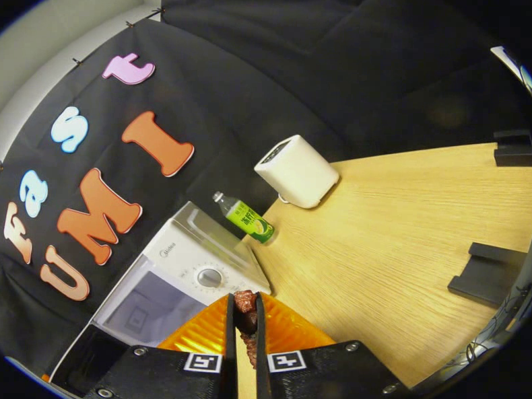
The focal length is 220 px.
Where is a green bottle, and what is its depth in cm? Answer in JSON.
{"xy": [247, 217], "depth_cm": 53.6}
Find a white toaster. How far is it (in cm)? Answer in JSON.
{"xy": [295, 171], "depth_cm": 45.3}
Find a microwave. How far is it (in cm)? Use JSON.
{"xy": [193, 274], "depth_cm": 32.1}
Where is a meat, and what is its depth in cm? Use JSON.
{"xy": [246, 305], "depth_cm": 11.5}
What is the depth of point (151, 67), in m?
0.757
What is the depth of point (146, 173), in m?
0.769
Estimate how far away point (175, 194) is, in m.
0.790
